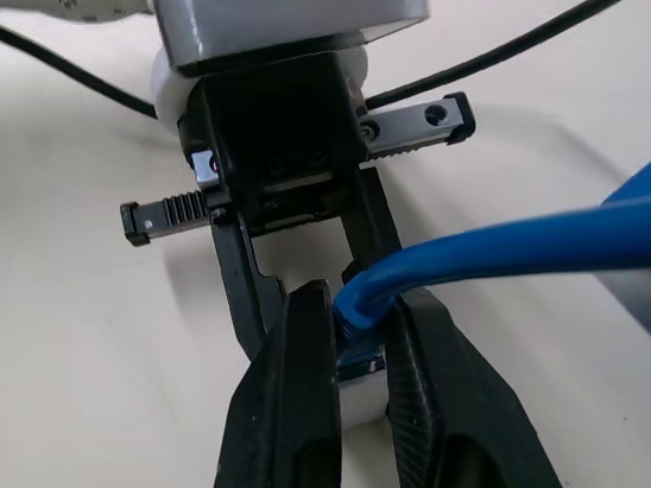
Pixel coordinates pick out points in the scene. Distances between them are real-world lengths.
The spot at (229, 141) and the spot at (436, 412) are 3.1 inches apart.
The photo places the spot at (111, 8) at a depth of 6.0 inches.
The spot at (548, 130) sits 8.6 inches from the camera.
